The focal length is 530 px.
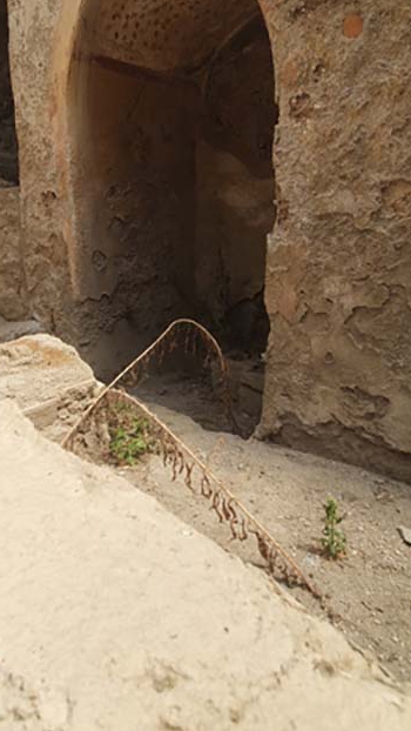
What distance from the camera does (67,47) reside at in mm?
3003

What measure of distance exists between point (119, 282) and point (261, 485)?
2.02 metres

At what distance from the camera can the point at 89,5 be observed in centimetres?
285

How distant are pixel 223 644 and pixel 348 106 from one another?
1.89 meters

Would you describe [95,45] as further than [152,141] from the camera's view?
No

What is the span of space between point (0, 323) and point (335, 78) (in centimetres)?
289

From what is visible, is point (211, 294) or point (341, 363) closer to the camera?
point (341, 363)

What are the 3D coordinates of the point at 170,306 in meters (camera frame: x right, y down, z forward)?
(-0.28, -0.48, 4.19)

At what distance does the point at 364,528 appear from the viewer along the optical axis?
1915 millimetres

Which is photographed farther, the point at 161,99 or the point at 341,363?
the point at 161,99

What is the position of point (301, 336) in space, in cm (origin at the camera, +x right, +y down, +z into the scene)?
(40, -13, 233)

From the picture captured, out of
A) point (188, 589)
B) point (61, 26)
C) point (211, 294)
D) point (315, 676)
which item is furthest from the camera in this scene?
point (211, 294)

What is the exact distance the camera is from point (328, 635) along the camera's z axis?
80 cm

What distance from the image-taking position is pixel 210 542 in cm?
98

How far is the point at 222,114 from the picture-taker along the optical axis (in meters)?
4.36

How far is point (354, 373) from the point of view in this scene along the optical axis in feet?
7.23

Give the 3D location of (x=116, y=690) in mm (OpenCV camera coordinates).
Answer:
(-109, 384, 671)

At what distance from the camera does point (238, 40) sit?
4045 millimetres

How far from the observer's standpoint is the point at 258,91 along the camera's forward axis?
4.22m

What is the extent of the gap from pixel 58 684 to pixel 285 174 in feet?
6.55

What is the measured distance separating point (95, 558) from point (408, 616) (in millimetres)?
1069

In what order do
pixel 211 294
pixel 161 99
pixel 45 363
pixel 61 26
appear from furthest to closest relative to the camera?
pixel 211 294 → pixel 161 99 → pixel 61 26 → pixel 45 363

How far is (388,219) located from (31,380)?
1.46 m
